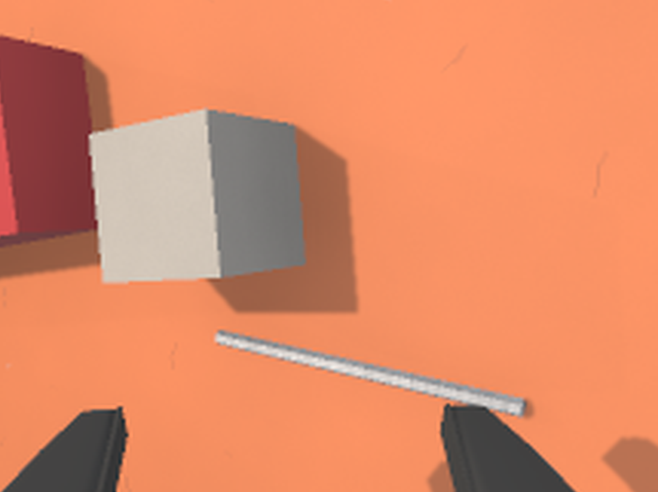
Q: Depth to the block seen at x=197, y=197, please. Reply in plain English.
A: Looks like 134 millimetres.
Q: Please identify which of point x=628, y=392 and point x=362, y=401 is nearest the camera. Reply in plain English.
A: It looks like point x=628, y=392 is nearer.
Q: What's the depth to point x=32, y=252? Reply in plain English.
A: I'd estimate 208 millimetres.
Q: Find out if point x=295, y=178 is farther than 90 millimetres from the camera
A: yes
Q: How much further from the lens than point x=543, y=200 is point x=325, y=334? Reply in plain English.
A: I'd say 24 millimetres.
